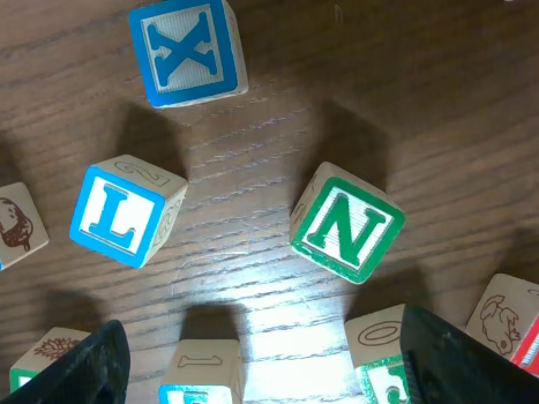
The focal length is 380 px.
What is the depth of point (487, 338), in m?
0.146
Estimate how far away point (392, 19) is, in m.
0.135
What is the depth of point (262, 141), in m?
0.151
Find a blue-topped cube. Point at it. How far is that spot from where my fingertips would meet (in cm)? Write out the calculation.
Where the fingertips would meet: at (251, 343), depth ≈ 9.5 cm
Blue-topped cube: at (182, 29), depth ≈ 11.4 cm
Ahead = object depth − fingertip depth = 11.4 − 9.5 = 1.9 cm
Right of the fingertips ≈ -2.1 cm
Down from the fingertips ≈ -8.9 cm
Distance = √(ahead² + right² + down²) = √(1.9² + (-2.1)² + (-8.9)²) = 9.3 cm
